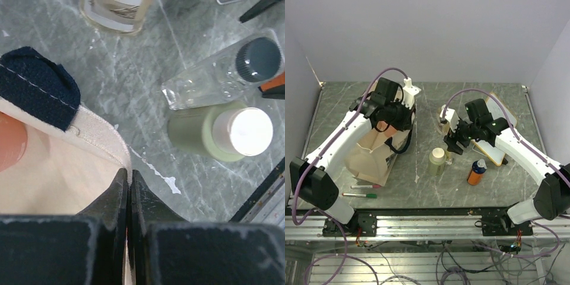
In this photo, of point (267, 194) and point (34, 46), the more distant one is point (267, 194).
The estimated distance from point (168, 272) to point (97, 52) is 13.8 inches.
Measured from the camera, point (168, 272) is 1.2 inches away.
The depth at point (165, 46) is 14.2 inches.
Point (184, 187) has a depth from the camera of 15.2 inches.
The distance from the camera to point (102, 211) is 3.2 inches.
Along the camera's viewing axis, point (97, 52) is 13.4 inches out.
